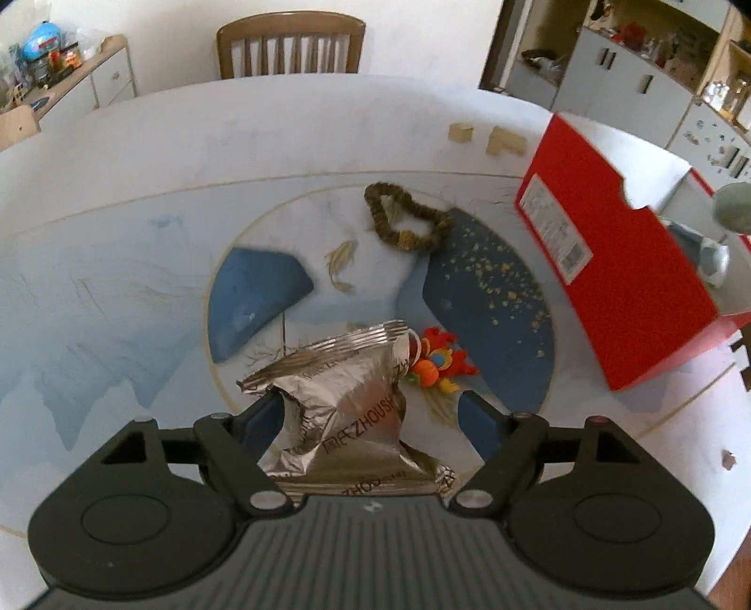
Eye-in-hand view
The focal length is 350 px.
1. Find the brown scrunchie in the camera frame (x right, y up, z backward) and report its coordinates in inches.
(1.0, 2.1, -10.1)
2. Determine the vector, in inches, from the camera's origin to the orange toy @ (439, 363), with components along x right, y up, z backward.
(1.5, -1.2, -7.9)
